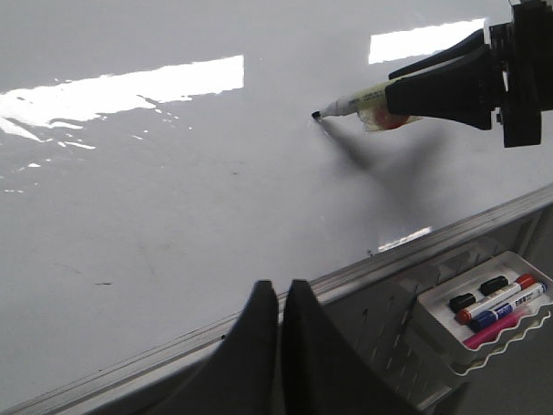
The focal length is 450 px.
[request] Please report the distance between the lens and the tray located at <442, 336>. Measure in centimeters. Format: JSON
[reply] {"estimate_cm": 52}
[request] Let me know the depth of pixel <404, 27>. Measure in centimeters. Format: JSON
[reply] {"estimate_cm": 44}
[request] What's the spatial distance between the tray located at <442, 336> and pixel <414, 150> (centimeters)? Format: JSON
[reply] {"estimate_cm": 24}
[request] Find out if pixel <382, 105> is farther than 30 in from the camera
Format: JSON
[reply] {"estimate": false}
